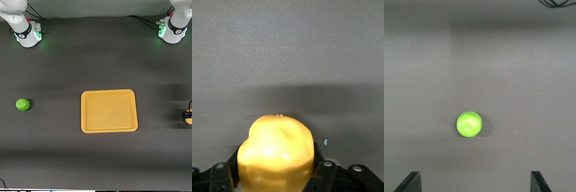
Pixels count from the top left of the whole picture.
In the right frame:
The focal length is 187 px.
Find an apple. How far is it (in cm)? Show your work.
Position in the image: (469, 124)
Opposite edges: (456, 124), (482, 124)
Size in the image = 482 − 456 = 26 px
Real size ≈ 7.8 cm
Depth = focal length × real size / size in the image = 187 × 7.8 / 26 = 56.1 cm
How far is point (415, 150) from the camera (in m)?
0.630
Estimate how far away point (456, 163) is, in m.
0.636
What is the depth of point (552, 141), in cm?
62.0
